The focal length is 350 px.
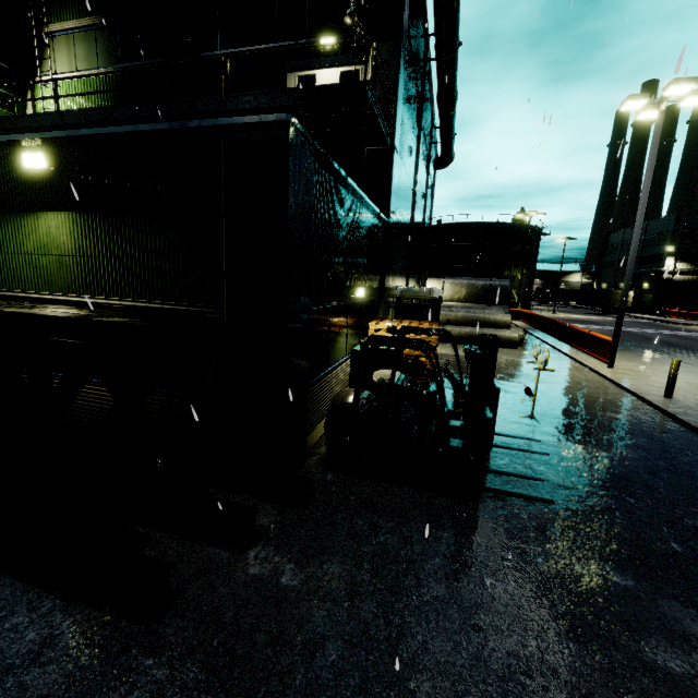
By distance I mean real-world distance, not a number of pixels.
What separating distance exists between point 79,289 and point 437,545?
697 cm

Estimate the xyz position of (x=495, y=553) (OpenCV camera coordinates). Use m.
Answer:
(1.77, 2.46, 4.20)

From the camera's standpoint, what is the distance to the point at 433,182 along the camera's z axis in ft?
109

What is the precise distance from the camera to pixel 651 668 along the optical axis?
3002 mm

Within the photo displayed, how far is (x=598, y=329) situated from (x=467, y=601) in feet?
115

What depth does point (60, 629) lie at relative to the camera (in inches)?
121

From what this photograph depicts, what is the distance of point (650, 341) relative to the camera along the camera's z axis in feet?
82.0

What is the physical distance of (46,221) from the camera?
6.00 meters

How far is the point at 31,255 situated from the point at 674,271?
228 feet

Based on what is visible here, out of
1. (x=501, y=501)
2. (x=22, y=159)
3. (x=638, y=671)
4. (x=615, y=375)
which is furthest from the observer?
(x=615, y=375)

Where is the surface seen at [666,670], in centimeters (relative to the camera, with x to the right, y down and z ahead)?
(272, 275, 299)

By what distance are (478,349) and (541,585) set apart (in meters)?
2.95

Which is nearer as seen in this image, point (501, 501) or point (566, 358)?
point (501, 501)

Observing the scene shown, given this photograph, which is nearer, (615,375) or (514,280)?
(615,375)

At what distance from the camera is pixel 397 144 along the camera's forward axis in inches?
473

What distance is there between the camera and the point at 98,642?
2977 mm

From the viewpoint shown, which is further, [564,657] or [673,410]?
[673,410]

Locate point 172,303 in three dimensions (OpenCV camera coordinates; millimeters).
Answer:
(-2825, -726, 5598)

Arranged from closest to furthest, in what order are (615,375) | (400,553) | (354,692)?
(354,692) < (400,553) < (615,375)

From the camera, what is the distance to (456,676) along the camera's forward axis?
9.37 feet

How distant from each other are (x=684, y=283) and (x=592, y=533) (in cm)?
6766

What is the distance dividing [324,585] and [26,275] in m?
7.29

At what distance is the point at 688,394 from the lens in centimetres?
1101
